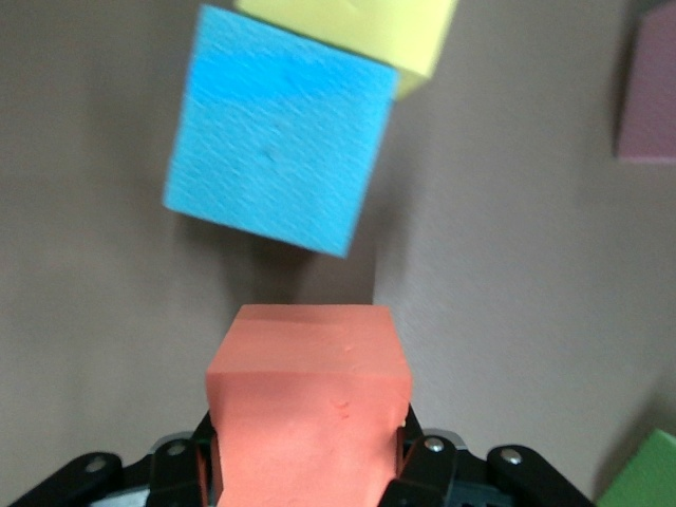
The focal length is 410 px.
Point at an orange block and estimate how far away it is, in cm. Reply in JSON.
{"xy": [308, 382], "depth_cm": 11.9}
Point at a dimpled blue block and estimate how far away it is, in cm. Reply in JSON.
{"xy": [285, 113], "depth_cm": 11.8}
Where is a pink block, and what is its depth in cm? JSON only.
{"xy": [649, 121], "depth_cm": 17.2}
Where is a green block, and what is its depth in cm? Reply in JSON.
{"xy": [646, 483], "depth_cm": 21.1}
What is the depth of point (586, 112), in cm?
18.3
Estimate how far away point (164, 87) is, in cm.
17.2
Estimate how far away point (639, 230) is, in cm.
19.7
